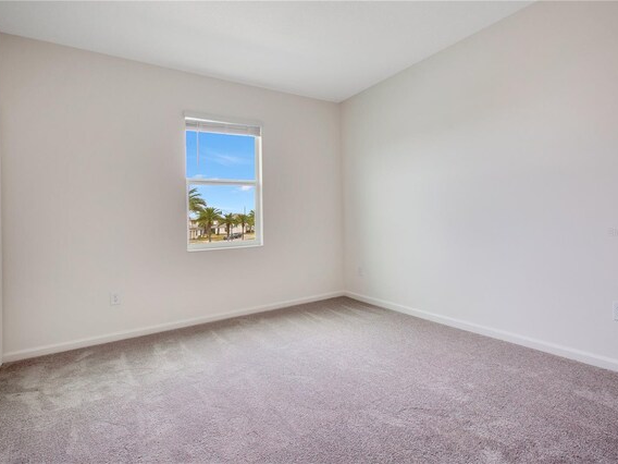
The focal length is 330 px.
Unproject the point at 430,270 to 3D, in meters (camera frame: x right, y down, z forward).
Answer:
(1.26, 0.40, 3.48)

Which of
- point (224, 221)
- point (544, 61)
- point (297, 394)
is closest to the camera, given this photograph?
point (297, 394)

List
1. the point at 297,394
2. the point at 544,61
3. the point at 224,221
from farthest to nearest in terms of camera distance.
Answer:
the point at 224,221 → the point at 544,61 → the point at 297,394

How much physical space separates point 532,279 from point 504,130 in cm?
125

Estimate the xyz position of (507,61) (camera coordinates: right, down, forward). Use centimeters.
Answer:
(163, -140, 277)

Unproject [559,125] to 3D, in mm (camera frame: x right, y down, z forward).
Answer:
(1860, -788, 2513)

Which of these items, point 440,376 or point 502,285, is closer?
point 440,376

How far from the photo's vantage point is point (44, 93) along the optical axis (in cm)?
272

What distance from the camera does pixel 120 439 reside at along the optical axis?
162 cm

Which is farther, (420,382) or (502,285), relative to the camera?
(502,285)

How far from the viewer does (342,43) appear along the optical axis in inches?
118

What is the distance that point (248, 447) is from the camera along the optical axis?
1.56 metres

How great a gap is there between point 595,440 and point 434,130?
106 inches

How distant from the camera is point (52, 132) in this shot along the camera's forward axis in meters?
2.75

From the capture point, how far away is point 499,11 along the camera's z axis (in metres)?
2.65

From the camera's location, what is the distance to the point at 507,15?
2721 mm

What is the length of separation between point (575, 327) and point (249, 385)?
2382 mm

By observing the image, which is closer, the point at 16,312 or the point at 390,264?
the point at 16,312

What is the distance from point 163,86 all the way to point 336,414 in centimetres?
328

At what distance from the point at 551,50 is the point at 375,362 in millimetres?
2678

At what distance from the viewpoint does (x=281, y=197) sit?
4.06m

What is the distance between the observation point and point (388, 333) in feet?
10.3

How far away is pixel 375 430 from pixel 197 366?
1.41 metres
